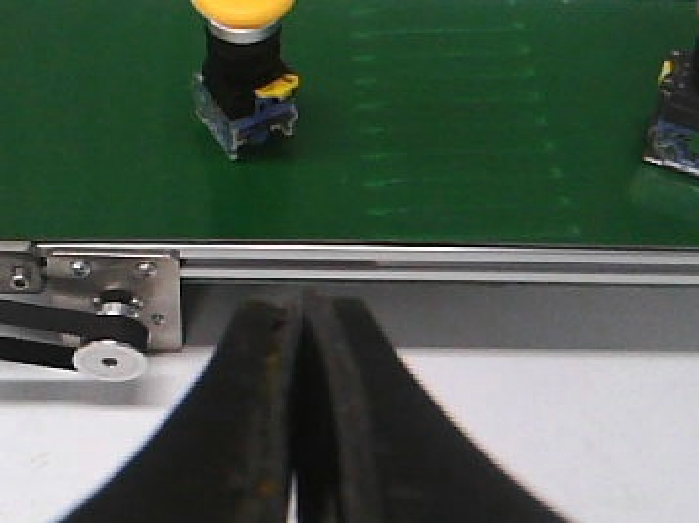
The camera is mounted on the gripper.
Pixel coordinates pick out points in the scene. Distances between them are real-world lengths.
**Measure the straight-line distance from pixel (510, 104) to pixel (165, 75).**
14.8 cm.

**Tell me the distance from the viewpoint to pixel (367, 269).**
36.7 cm.

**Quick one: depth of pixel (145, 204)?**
36.0 cm.

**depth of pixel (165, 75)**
40.1 cm.

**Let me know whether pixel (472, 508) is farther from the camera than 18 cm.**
No.

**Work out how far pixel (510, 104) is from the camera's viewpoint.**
40.7 cm.

